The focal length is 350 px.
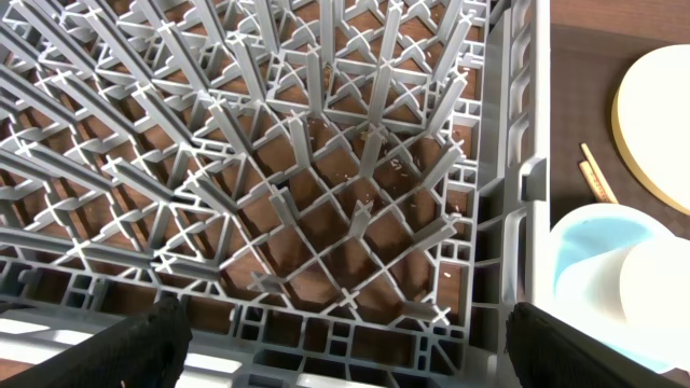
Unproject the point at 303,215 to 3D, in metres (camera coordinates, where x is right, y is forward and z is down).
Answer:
(-0.037, 0.294, 0.017)

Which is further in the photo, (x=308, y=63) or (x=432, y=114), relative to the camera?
(x=432, y=114)

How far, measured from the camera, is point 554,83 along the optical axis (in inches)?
13.67

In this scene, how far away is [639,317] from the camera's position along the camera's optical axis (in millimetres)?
200

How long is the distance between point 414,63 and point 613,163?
210 millimetres

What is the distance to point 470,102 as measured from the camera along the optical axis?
324mm

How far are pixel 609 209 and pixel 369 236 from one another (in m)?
0.18

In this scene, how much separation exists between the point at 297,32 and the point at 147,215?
0.704ft

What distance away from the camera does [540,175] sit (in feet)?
0.73

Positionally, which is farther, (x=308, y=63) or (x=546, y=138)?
(x=308, y=63)

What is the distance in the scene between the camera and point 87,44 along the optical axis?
334mm

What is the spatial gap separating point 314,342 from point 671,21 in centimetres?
50.3

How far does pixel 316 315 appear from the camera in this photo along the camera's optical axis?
0.878ft

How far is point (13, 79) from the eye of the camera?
25.4cm

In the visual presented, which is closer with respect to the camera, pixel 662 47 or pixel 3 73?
pixel 3 73

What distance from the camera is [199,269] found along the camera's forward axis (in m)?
0.27

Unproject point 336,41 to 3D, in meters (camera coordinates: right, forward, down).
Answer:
(-0.011, 0.346, -0.152)

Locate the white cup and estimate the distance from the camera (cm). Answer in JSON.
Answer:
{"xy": [658, 291], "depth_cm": 20.4}
